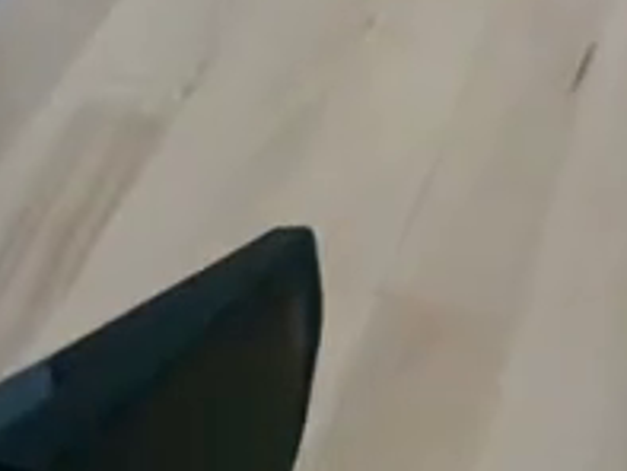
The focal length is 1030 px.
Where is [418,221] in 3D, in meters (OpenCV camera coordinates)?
(0.037, -0.005, 0.366)

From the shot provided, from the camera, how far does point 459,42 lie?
0.412 m

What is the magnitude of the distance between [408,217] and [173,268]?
79 mm

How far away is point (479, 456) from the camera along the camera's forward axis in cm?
31.8

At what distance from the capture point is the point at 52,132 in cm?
39.4

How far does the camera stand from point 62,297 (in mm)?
356

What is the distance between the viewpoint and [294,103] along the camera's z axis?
0.396 metres

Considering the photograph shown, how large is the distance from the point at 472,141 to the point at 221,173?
0.090 m

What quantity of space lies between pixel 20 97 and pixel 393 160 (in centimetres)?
13.6

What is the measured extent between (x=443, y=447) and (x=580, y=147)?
127mm

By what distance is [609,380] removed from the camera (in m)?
0.328

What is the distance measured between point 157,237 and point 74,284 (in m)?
0.029

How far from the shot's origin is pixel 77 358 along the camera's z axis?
3.29 inches

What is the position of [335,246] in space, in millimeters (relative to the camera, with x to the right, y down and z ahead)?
(9, 3, 362)

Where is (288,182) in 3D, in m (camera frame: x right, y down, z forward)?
(-0.008, -0.019, 0.377)

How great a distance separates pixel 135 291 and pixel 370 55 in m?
0.127

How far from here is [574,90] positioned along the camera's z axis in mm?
396

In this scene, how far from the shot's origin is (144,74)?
40.7cm
